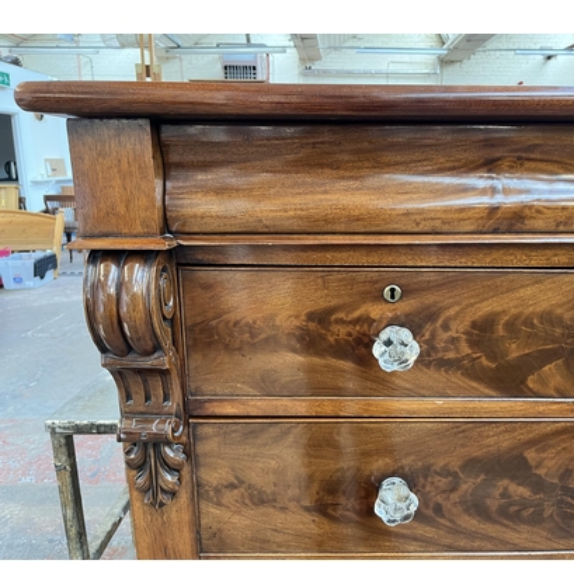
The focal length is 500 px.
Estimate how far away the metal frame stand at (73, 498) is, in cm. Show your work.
Edge pixels: (76, 421), (99, 559)
Actual size: about 28.8 cm
Size in the image = sqrt((99 - 76)^2 + (559 - 421)^2) = 140 px
Depth = focal length * actual size / size in the image = 500 * 28.8 / 140 = 102.9 cm
